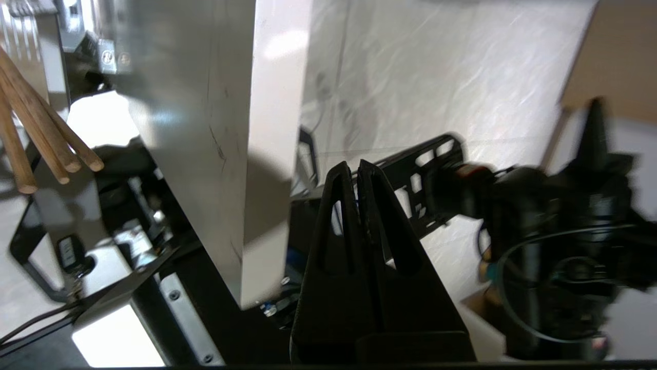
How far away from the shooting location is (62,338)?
304 mm

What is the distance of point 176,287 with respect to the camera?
340 mm

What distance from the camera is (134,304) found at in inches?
12.55

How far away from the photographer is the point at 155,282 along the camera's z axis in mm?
331

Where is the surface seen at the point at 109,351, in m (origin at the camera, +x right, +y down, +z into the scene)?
(-0.213, 0.160, 0.324)

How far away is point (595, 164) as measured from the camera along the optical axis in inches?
18.74

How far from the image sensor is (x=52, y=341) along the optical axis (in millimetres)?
300

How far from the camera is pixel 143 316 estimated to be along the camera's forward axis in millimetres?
327

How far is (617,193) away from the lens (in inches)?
18.43

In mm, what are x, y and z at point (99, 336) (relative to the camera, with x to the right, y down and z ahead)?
(-215, 140, 314)

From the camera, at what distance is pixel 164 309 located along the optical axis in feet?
1.113
